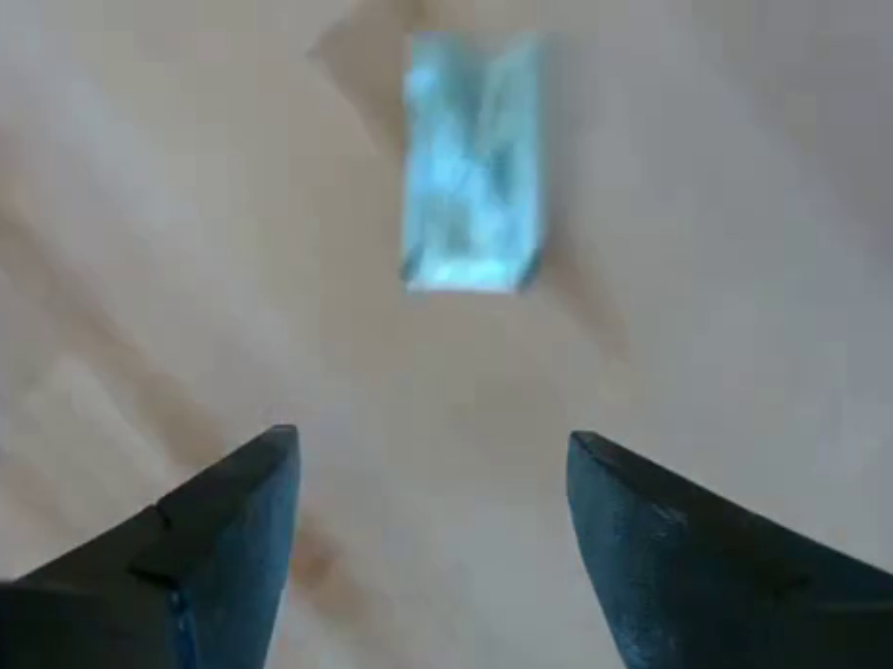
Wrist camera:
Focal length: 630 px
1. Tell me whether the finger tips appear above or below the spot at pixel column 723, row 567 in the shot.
Above.
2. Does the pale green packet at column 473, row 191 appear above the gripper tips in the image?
Yes.
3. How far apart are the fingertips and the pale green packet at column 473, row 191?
7.1 cm.
